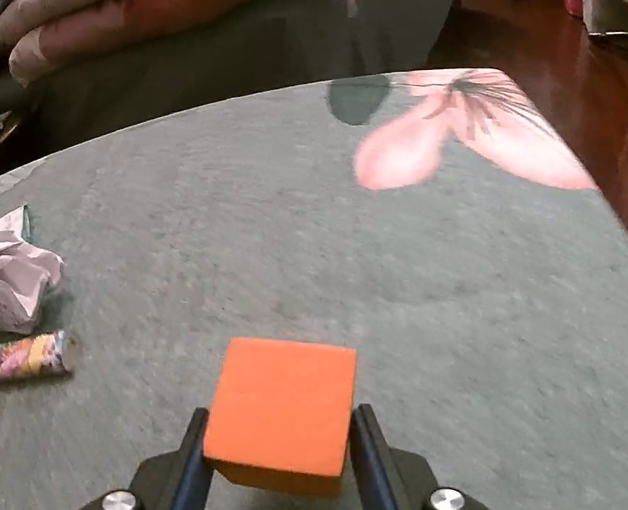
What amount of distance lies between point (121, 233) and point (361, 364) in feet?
0.53

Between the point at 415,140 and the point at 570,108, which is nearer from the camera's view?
the point at 415,140

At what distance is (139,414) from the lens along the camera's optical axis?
15.9 centimetres

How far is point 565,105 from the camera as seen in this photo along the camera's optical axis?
1.20 m

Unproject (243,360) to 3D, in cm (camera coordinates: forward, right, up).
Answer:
(10.6, -1.7, -2.6)

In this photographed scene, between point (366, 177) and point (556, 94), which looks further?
point (556, 94)

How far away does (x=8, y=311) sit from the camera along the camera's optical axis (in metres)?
0.19

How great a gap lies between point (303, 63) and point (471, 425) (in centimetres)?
47.3

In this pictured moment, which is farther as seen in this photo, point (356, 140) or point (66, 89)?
point (66, 89)

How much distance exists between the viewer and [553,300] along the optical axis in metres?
0.16

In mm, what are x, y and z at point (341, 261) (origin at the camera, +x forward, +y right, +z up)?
(195, 12, -3)

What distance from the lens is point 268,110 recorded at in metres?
0.30

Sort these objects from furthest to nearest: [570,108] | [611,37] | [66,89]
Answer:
[611,37] → [570,108] → [66,89]

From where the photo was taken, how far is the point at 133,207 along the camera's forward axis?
0.25 meters

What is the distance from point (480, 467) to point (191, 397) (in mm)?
111

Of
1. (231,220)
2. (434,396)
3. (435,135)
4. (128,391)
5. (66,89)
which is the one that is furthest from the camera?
(66,89)

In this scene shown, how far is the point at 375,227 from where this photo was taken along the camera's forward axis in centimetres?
20.6

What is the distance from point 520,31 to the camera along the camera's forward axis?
1631mm

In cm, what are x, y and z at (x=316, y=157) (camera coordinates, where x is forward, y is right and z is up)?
(25.1, 0.2, 5.6)

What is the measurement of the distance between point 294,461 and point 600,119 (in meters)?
1.48

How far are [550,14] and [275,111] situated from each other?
2.25 meters

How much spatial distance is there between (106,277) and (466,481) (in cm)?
19.7

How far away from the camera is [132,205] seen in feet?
0.84
